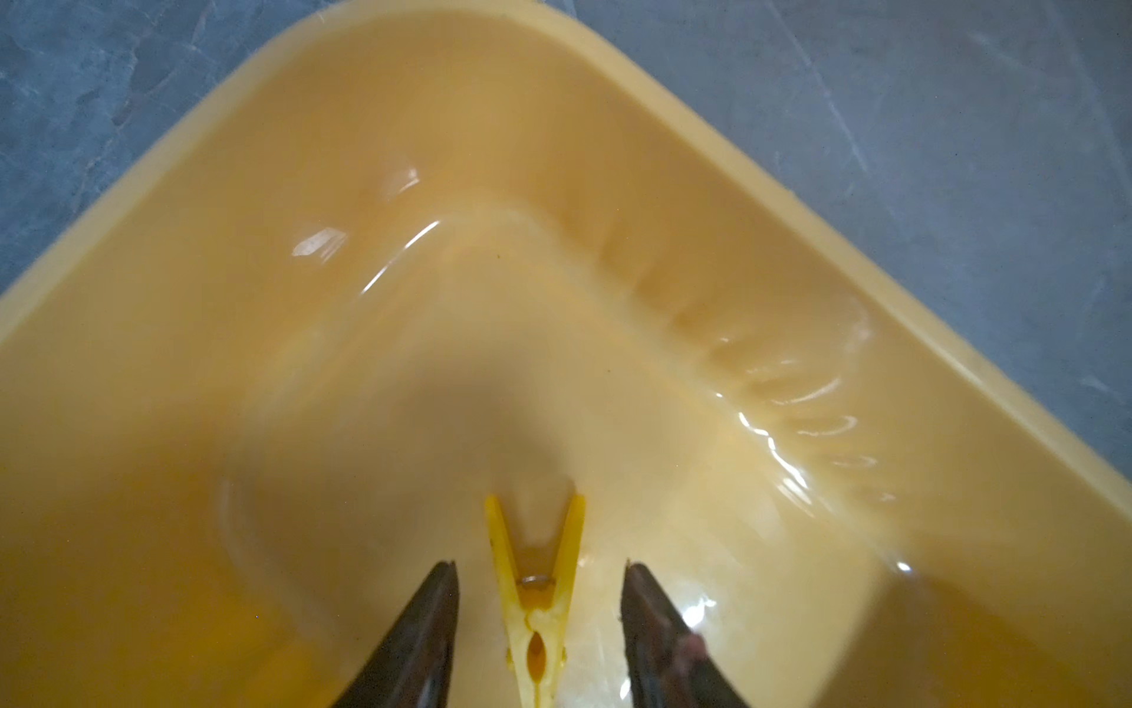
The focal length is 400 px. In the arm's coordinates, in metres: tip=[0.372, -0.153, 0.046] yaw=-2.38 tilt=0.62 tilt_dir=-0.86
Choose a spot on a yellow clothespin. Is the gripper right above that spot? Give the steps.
Yellow clothespin: pixel (536, 620)
Going straight down, the gripper lands at: (544, 543)
Gap right in the picture ~ -0.002 m
Gap up in the picture ~ -0.015 m
Picture right, in the arm's axes = (cos(yaw), sin(yaw)) = (cos(-2.38), sin(-2.38)) = (-0.724, -0.690)
Picture up, in the arm's axes = (-sin(yaw), cos(yaw)) = (0.690, -0.724)
Move = gap right * picture right + gap up * picture up = -0.002 * (-0.724, -0.690) + (-0.015) * (0.690, -0.724) = (-0.009, 0.012) m
Target = tip + move = (0.372, -0.153) + (-0.009, 0.012) = (0.363, -0.141) m
Distance to move = sqrt((-0.009)**2 + 0.012**2) = 0.015 m
Lined up (within 0.02 m)? 0.015 < 0.02, so yes
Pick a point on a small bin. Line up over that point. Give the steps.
Small bin: pixel (428, 122)
Going straight down, the gripper lands at: (544, 543)
Gap right in the picture ~ -0.031 m
Gap up in the picture ~ 0.105 m
Picture right, in the arm's axes = (cos(yaw), sin(yaw)) = (cos(-2.38), sin(-2.38)) = (-0.724, -0.690)
Picture up, in the arm's axes = (-sin(yaw), cos(yaw)) = (0.690, -0.724)
Move = gap right * picture right + gap up * picture up = -0.031 * (-0.724, -0.690) + 0.105 * (0.690, -0.724) = (0.095, -0.055) m
Target = tip + move = (0.372, -0.153) + (0.095, -0.055) = (0.467, -0.208) m
Distance to move = sqrt(0.095**2 + (-0.055)**2) = 0.110 m
Lined up before the move (within 0.02 m)? 0.110 >= 0.02, so no
